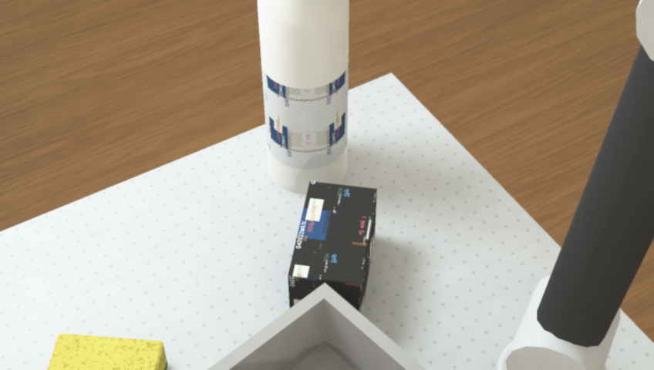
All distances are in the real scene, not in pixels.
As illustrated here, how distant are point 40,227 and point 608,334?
0.595m

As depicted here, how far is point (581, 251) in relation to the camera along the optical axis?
781mm

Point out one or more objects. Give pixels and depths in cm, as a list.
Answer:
- box (334,242): 100.0 cm

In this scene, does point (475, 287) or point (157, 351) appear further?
point (475, 287)

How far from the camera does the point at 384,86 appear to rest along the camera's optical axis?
1262 millimetres

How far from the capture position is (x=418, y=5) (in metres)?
2.415

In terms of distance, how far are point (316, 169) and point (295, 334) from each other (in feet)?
0.733

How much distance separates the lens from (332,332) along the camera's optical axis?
3.208 feet

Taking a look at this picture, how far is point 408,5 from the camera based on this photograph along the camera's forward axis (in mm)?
2413

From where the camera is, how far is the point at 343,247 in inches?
39.22

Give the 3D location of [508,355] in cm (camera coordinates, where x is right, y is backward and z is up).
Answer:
(15.3, -88.1, -14.4)

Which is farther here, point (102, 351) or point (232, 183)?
point (232, 183)

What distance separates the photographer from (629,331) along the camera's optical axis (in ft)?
3.337

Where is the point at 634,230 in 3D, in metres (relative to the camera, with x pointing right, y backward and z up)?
(0.218, -0.741, -0.033)

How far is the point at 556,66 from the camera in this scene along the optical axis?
7.430 ft

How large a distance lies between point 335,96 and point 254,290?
8.36 inches

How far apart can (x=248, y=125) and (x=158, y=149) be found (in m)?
0.191

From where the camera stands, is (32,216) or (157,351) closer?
(157,351)
